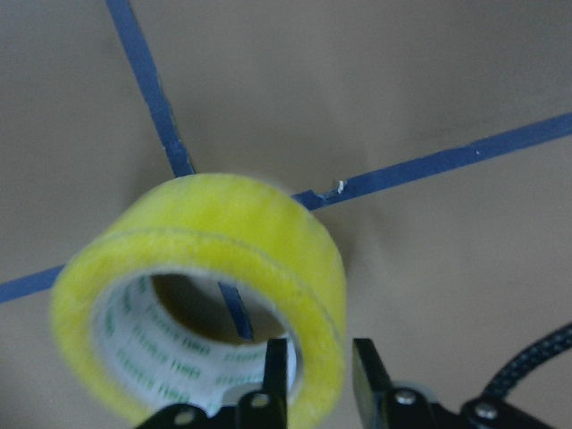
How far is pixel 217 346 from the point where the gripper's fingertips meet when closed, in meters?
0.073

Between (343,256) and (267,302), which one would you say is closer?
(267,302)

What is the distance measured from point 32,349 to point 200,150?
14.9cm

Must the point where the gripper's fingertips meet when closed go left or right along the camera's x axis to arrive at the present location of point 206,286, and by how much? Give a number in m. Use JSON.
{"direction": "left", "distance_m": 0.054}

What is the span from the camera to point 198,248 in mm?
127

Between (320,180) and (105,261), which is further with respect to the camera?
(320,180)

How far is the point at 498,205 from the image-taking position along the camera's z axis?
7.71 inches

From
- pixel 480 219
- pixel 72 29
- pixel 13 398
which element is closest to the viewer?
pixel 72 29

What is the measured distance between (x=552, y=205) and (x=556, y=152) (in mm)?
26

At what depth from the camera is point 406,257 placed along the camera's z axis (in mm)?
205

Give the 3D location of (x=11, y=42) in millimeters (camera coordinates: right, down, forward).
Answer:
(-119, -72, 174)

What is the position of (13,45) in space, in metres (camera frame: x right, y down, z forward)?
(-0.118, -0.071, 0.175)

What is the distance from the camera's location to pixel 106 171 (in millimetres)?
192

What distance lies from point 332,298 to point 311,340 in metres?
0.019

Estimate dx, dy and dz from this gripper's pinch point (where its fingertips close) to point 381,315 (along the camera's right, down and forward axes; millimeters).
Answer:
(36, -6, 56)

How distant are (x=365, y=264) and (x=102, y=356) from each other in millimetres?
123

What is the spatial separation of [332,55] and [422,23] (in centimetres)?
3.9

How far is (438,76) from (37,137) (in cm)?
18.1

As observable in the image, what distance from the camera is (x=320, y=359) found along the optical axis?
0.141 meters

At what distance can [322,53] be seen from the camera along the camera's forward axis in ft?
0.573

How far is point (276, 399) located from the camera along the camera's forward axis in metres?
0.114

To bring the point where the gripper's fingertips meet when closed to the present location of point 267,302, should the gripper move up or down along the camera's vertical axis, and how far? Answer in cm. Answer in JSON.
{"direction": "up", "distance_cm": 3.2}

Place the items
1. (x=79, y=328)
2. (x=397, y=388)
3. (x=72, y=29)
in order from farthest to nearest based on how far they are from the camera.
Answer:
(x=72, y=29) > (x=79, y=328) > (x=397, y=388)

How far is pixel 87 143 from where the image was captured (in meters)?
0.188

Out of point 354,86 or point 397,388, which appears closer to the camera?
point 397,388

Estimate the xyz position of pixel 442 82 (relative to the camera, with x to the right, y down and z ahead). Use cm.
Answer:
(6.5, -5.6, 17.8)

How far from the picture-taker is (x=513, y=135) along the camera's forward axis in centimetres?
18.5
